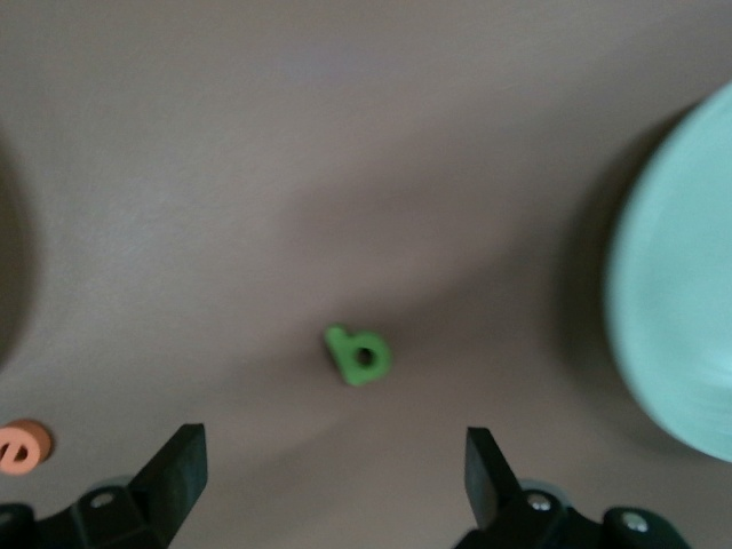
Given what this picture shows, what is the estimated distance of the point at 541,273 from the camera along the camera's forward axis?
0.727 feet

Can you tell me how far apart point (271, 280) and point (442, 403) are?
0.356 feet

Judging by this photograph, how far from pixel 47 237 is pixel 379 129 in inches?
6.41

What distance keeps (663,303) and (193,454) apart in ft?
0.730

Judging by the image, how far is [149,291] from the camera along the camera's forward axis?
0.213m

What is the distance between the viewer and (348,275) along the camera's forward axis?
21.7cm

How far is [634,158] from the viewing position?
0.213m

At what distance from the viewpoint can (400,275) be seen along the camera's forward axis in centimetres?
21.8

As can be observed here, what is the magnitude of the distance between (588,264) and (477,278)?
5.7 cm

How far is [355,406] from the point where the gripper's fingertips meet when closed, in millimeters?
67

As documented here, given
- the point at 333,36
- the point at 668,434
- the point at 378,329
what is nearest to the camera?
the point at 333,36

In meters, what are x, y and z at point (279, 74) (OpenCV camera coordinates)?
(-0.040, -0.091, 0.198)

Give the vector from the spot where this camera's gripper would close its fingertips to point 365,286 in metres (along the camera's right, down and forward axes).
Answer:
(0.009, -0.055, 0.055)

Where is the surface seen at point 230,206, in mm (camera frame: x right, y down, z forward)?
(-65, -33, 208)

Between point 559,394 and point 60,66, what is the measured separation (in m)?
0.286

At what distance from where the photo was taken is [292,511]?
239mm

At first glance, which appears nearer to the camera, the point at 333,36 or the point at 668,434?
the point at 333,36

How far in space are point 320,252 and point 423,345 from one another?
71mm

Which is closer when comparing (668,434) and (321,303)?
(321,303)

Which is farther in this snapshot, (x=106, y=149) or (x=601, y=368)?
(x=601, y=368)

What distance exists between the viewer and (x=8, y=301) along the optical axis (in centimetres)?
20.9

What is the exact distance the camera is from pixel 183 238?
20.9 cm

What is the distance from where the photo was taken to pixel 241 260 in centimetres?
21.2

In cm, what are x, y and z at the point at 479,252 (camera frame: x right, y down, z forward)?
(5.5, -1.2, 21.8)

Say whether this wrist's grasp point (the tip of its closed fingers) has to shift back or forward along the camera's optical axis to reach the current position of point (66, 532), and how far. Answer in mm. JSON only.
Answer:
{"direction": "back", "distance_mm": 66}

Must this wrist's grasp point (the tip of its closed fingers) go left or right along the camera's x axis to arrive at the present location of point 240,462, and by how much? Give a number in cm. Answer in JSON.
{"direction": "left", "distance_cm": 5.7}

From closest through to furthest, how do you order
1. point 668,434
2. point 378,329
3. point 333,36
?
point 333,36
point 378,329
point 668,434
